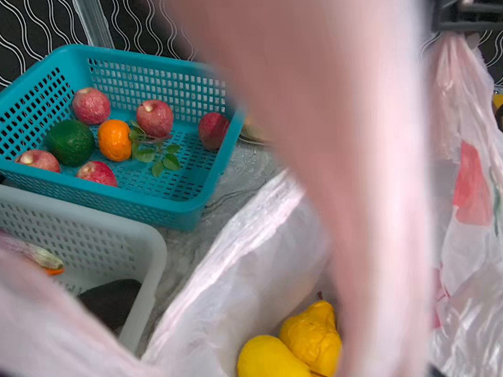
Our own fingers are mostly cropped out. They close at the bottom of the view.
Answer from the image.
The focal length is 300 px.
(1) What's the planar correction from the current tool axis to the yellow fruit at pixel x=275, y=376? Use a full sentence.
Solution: You point straight at the yellow fruit at pixel x=275, y=376 after moving 1.2 inches right and 6.7 inches down.
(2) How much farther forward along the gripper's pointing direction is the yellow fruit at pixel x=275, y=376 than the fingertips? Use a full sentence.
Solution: In the pointing direction, the distance still to close between the jaws and the yellow fruit at pixel x=275, y=376 is 4.3 inches.
